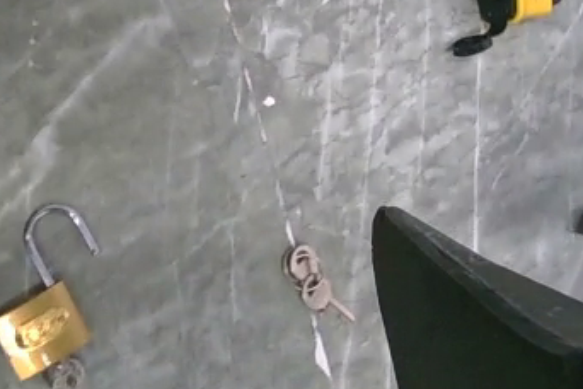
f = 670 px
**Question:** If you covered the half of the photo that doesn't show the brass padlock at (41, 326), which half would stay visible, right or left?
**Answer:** left

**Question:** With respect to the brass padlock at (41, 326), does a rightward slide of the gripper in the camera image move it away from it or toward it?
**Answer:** away from it

